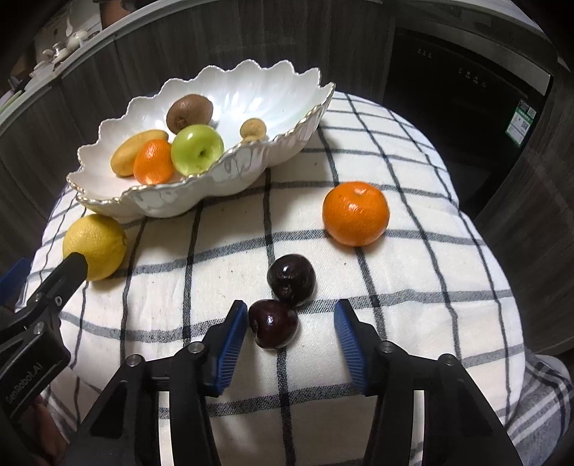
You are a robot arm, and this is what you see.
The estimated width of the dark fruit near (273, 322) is 2.6 centimetres.
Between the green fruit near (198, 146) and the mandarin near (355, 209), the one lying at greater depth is the green fruit.
